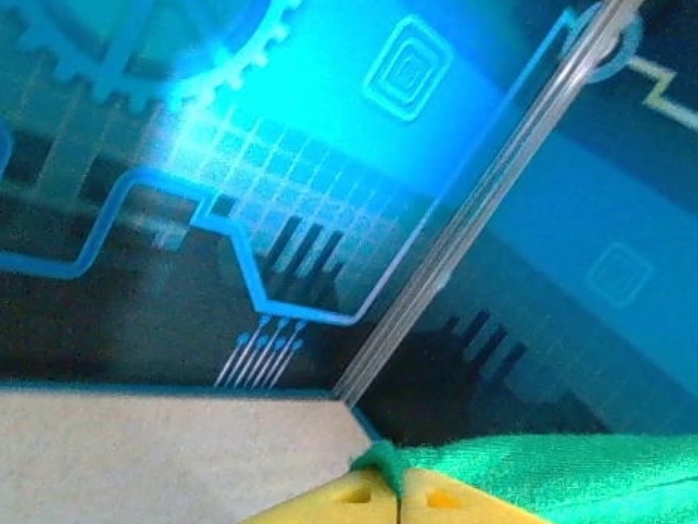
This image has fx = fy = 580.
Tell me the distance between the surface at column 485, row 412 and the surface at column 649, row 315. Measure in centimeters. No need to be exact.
29 centimeters.
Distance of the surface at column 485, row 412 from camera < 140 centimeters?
Yes.
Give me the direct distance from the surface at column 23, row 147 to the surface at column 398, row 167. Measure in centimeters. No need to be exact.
47 centimeters.
